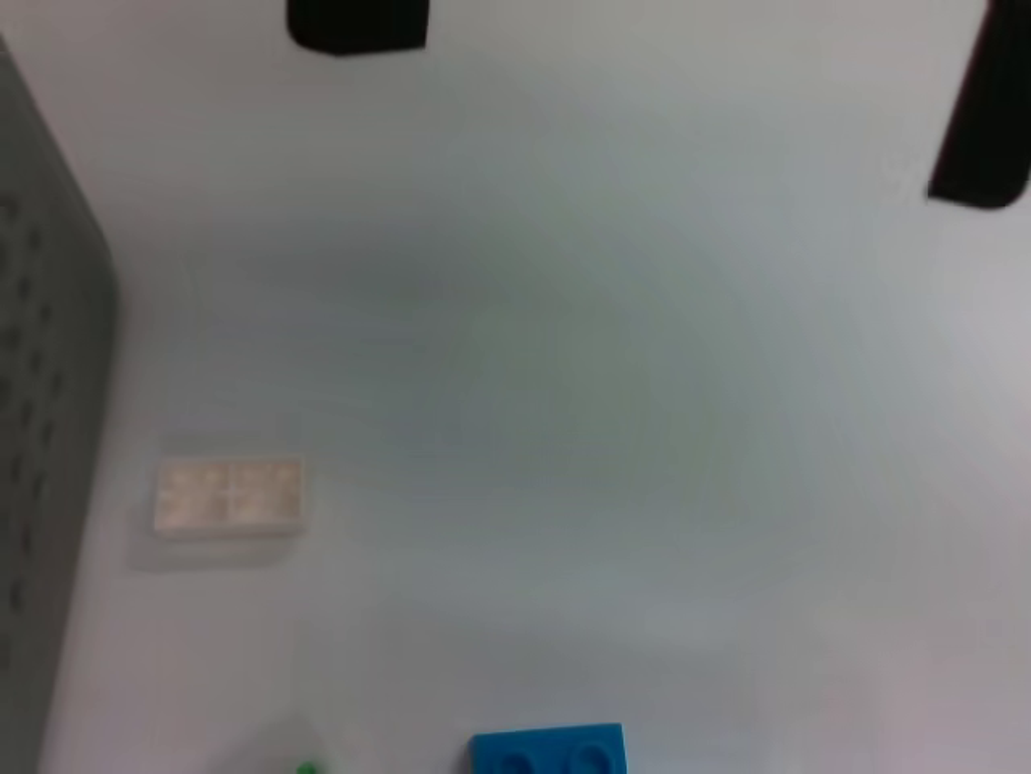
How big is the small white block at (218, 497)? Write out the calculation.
Physical size ≈ 3.1 cm
Edge pixels: (156, 499), (303, 496)
Size in the image = √((303 − 156)² + (499 − 496)²) = 147 px
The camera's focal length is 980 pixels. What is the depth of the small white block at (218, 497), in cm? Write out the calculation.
Depth = focal length × physical size / size in the image = 980 × 3.1 / 147 = 20.7 cm
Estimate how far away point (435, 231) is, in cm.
25.4
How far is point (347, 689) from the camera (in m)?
0.211
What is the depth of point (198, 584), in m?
0.218
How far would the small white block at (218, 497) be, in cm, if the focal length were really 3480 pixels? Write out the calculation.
Depth = focal length × physical size / size in the image = 3480 × 3.1 / 147 = 73.4 cm
